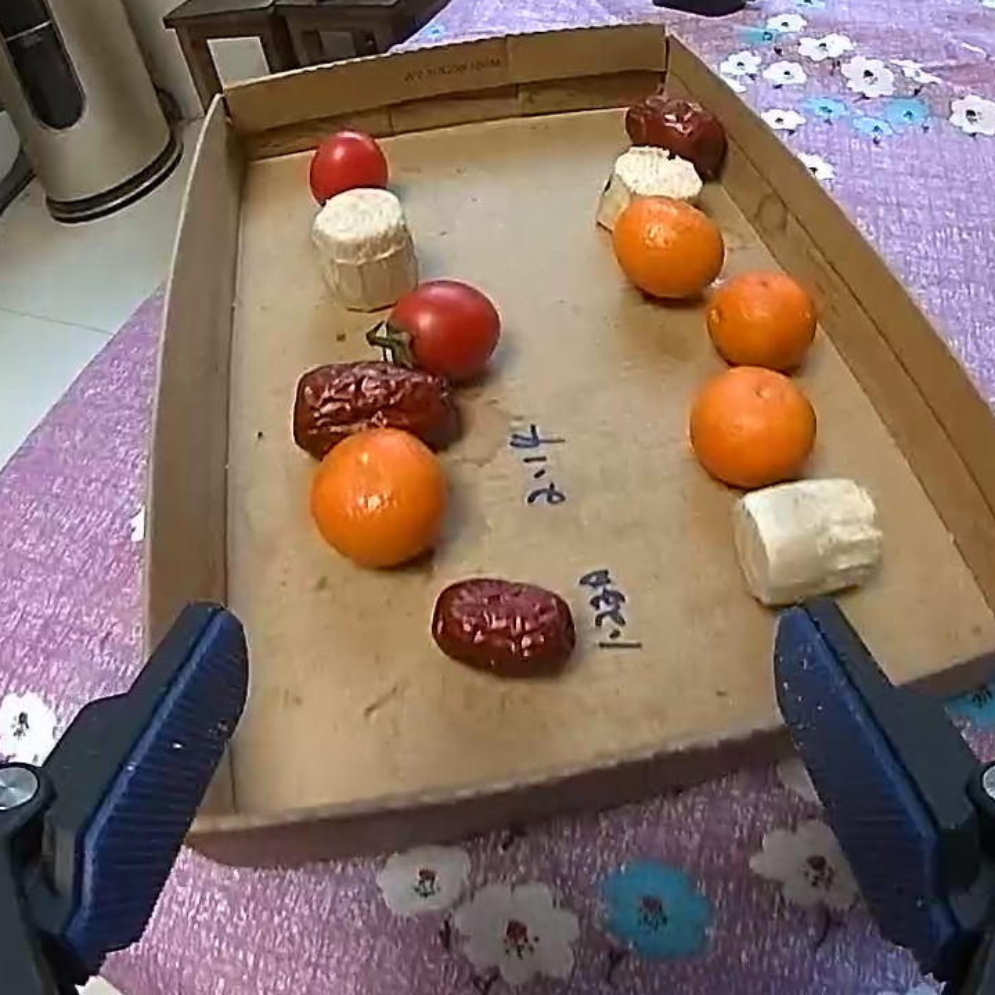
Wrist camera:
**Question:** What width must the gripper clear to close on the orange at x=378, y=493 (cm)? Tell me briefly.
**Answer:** 3.2cm, roughly.

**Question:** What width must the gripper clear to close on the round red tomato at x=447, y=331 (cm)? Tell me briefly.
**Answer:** About 3.1cm.

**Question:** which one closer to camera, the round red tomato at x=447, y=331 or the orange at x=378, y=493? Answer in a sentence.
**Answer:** I'd say the orange.

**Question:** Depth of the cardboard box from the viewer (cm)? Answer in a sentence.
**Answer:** Its depth is about 18.1cm.

